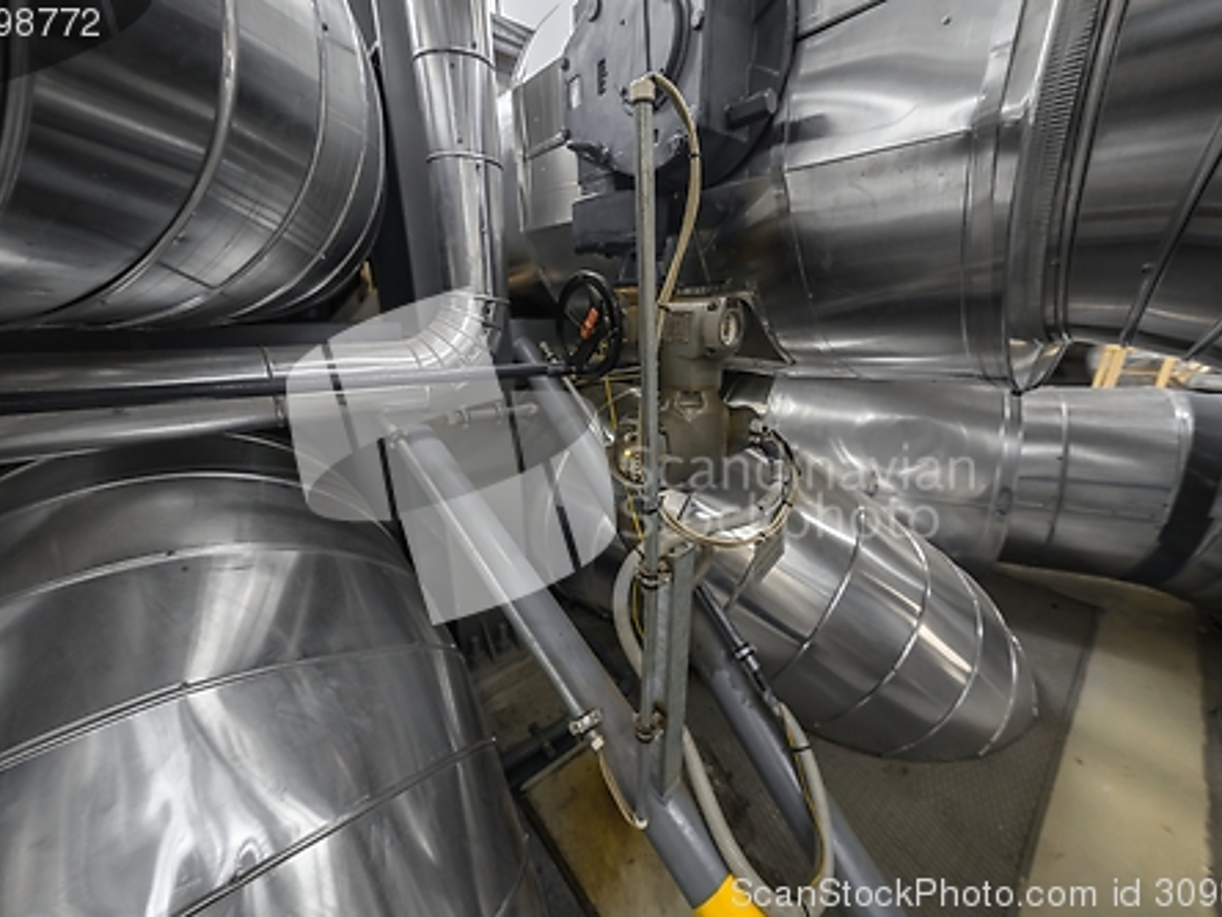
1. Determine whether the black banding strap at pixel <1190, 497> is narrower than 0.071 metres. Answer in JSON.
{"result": false}
